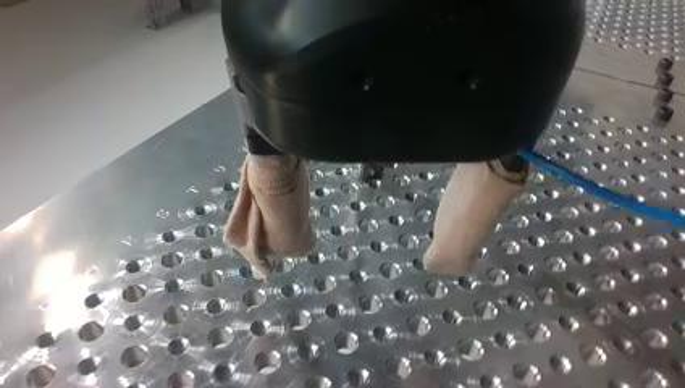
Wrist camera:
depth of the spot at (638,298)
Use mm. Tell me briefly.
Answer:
Roughly 201 millimetres.
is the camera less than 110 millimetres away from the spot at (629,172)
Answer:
no
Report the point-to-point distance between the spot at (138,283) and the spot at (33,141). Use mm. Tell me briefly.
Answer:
Around 1462 millimetres.
